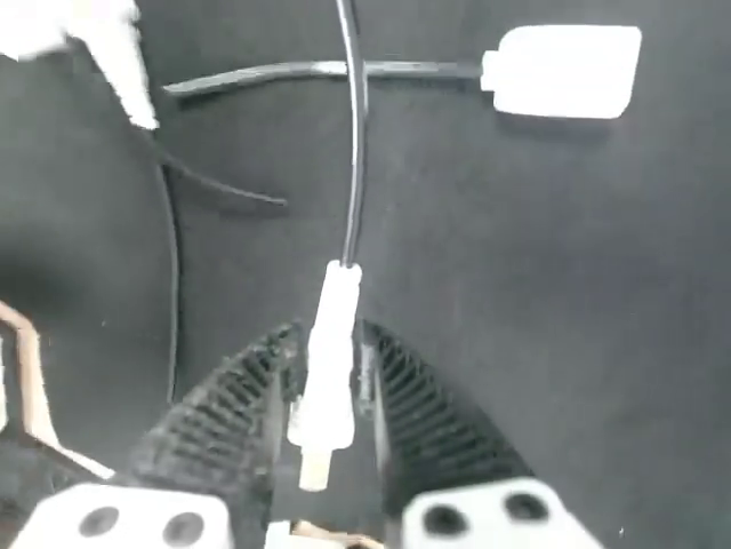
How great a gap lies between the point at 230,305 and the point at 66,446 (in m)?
0.120

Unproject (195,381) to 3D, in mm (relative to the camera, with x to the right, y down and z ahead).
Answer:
(-82, 58, 262)

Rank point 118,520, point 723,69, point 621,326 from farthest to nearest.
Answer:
point 621,326
point 723,69
point 118,520

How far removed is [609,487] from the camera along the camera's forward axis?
278 millimetres

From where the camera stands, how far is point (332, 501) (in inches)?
11.06

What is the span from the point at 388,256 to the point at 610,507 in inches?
7.31

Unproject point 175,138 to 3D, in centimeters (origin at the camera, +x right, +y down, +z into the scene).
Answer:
(-8.0, -5.5, 22.6)

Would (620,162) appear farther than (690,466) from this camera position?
No

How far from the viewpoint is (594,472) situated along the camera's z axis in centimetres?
27.6

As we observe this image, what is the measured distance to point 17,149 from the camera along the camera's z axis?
228 mm

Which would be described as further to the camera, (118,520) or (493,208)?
(493,208)

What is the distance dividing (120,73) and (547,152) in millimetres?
183

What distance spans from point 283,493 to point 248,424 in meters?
0.207

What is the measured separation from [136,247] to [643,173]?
23.1 cm

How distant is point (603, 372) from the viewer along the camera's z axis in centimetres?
25.9

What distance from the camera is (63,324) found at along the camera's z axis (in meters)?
0.252

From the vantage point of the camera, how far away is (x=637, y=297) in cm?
24.8

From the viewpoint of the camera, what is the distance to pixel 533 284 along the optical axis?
0.808ft

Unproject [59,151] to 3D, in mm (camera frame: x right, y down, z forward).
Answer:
(-131, -50, 228)

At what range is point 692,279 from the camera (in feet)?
0.804

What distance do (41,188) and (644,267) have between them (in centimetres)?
27.8

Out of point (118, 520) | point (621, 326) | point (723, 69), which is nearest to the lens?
point (118, 520)

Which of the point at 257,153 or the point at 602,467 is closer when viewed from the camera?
the point at 257,153
